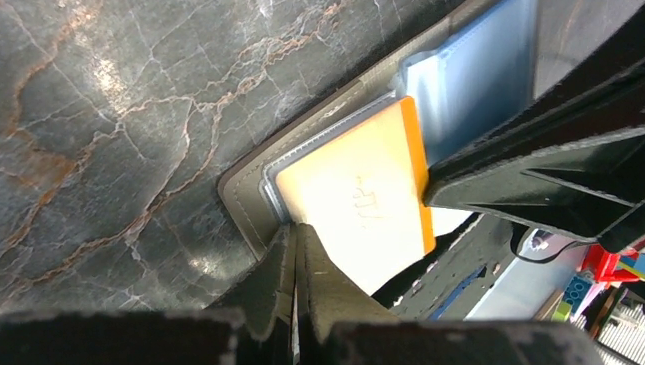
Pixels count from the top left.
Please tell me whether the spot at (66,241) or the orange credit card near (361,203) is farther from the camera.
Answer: The orange credit card near (361,203).
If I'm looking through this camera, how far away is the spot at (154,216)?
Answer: 11.3 centimetres.
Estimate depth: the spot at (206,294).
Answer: 13.9 centimetres.
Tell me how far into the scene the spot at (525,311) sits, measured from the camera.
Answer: 57.2 centimetres.
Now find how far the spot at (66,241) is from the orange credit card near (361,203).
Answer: 9.7 centimetres.
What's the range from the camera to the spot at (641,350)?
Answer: 317.7 centimetres.
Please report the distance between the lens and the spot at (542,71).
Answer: 27.3 centimetres.
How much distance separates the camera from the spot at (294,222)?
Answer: 14.7 centimetres.
